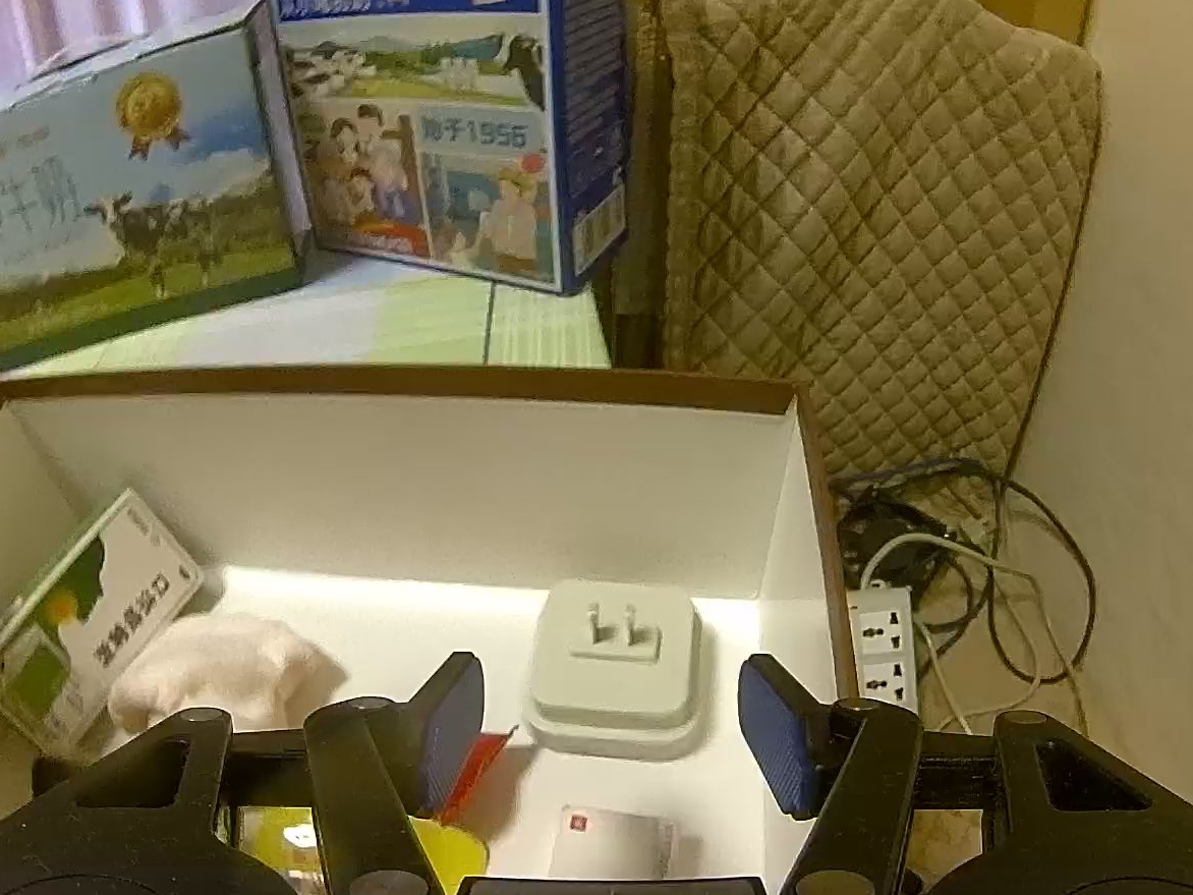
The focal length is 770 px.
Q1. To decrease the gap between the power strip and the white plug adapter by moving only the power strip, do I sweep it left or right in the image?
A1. Left

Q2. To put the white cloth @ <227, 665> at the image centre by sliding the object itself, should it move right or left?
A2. Right

